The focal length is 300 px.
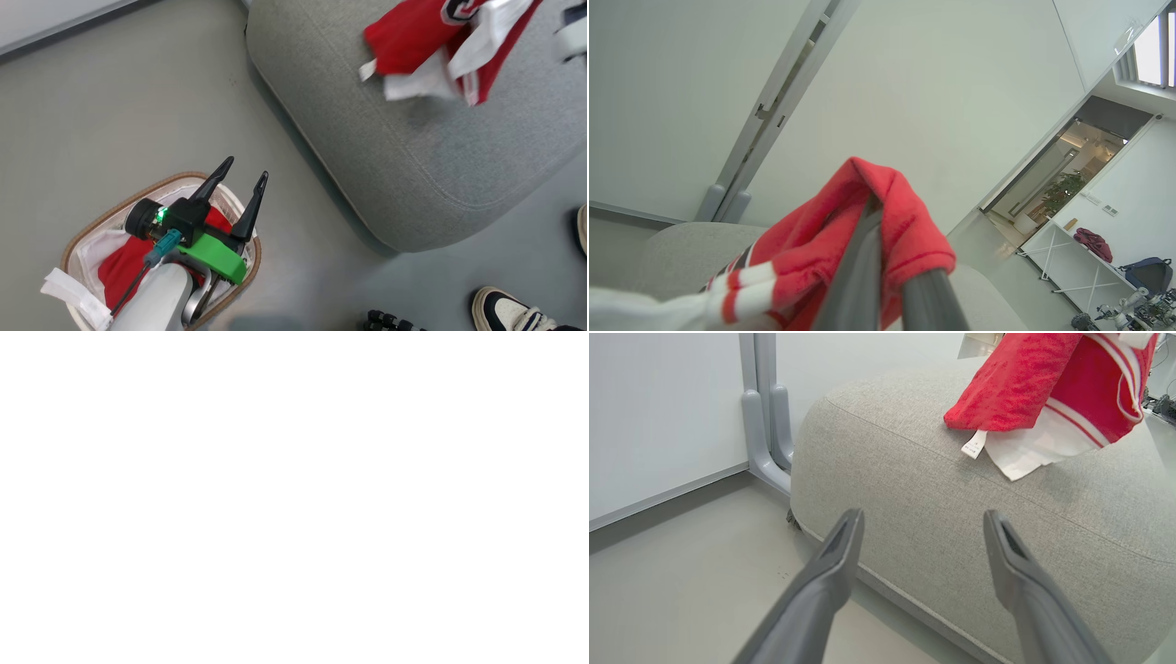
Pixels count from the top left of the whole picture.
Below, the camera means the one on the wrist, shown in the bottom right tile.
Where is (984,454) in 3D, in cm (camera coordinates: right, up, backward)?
(12.1, 5.3, -34.6)

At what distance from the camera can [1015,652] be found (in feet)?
1.18

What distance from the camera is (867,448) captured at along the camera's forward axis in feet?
1.28

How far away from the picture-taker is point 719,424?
1.999 ft

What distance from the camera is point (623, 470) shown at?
51.1 cm

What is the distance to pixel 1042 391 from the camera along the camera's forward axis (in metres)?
0.28

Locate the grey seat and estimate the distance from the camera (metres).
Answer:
(951,506), 0.342 metres

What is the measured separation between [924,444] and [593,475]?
0.50 meters

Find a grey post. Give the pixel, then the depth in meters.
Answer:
(764, 401), 0.667 meters

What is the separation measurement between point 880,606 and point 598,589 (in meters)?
0.45

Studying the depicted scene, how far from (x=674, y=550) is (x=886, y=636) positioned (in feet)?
1.36

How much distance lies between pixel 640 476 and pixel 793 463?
270 millimetres

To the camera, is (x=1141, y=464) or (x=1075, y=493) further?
(x=1141, y=464)

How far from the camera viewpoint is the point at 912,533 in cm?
37.9

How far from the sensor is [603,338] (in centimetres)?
41.4

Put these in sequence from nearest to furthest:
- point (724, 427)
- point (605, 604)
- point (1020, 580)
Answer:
point (1020, 580) < point (605, 604) < point (724, 427)

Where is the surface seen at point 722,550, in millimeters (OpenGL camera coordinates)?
(-300, -98, -596)

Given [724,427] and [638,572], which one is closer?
[638,572]

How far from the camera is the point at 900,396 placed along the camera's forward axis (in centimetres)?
42.2
